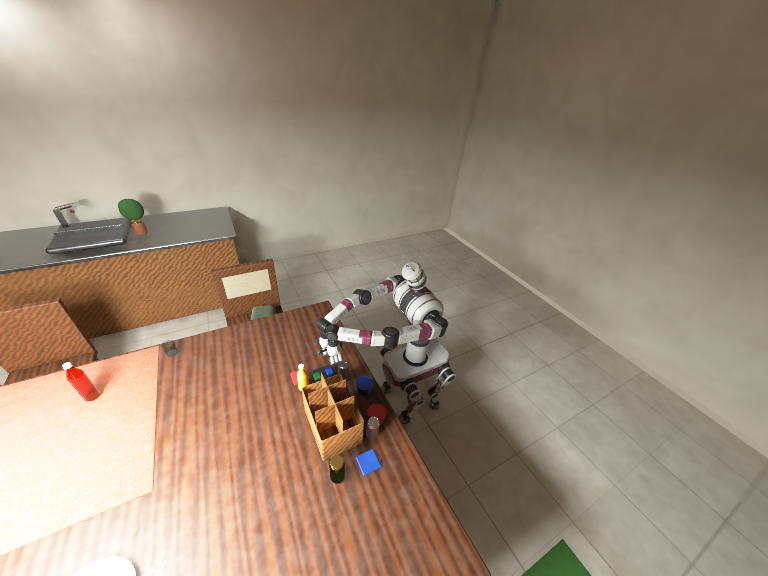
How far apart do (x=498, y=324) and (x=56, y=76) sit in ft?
15.434

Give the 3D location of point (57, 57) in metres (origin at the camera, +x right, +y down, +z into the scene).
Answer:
(-2.614, -1.845, 2.478)

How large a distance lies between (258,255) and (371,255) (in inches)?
62.84

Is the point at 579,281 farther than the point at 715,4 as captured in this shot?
Yes

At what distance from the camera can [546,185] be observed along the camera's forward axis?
12.495ft

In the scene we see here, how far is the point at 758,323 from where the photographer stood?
2.500 metres

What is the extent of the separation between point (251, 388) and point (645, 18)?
169.27 inches

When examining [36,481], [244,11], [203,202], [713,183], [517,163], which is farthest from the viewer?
[517,163]

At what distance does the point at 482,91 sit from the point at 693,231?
3064 mm

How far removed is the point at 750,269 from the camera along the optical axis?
8.103 feet

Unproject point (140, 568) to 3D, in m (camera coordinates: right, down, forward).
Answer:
(-0.929, 1.070, 1.181)

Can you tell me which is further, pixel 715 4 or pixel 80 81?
pixel 80 81

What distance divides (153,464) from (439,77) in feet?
15.637

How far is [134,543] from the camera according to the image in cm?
123.8

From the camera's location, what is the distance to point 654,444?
2588 mm

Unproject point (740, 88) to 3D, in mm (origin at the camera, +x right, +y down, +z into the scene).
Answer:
(2652, -1484, 2303)

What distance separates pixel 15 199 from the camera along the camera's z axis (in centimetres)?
281.5

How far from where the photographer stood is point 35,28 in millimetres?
2352

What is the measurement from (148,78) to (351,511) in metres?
3.764

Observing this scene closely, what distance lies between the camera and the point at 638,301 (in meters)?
3.219

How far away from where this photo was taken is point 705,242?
8.743ft

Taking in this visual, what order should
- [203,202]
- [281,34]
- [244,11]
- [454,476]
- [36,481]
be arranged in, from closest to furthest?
[36,481]
[454,476]
[244,11]
[281,34]
[203,202]
